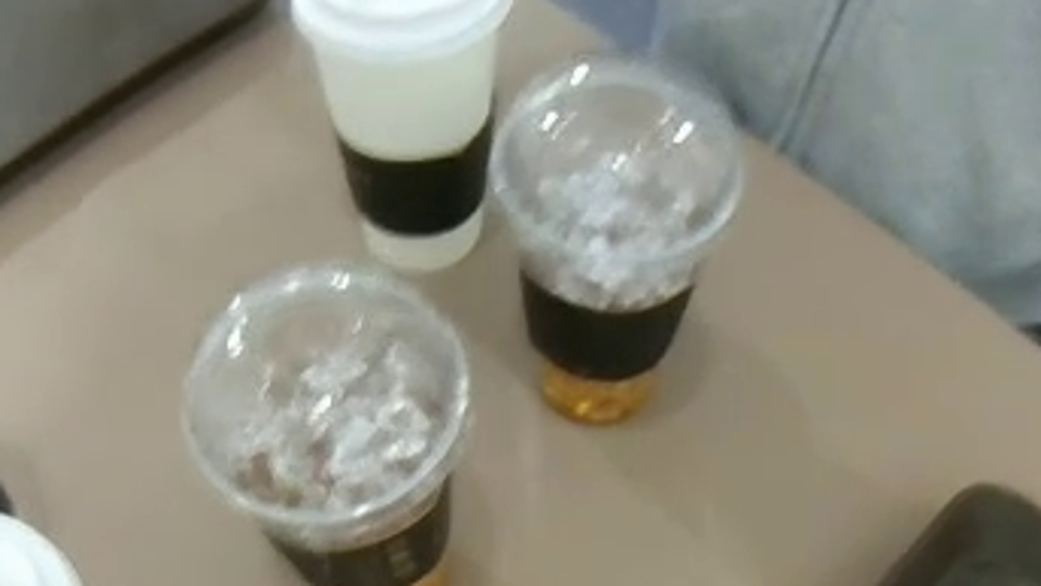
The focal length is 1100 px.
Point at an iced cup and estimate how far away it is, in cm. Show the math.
Position in the image: (329, 390)
Edges: (186, 422), (456, 461)
Span in the image = √((456 - 186)² + (461 - 422)²) = 273 px
Actual span ≈ 8.5 cm
Distance from the camera = focal length · actual span / span in the image = 1100 · 8.5 / 273 = 34.2 cm
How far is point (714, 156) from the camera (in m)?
0.382
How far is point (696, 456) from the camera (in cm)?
50.1
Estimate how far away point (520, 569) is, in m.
0.472
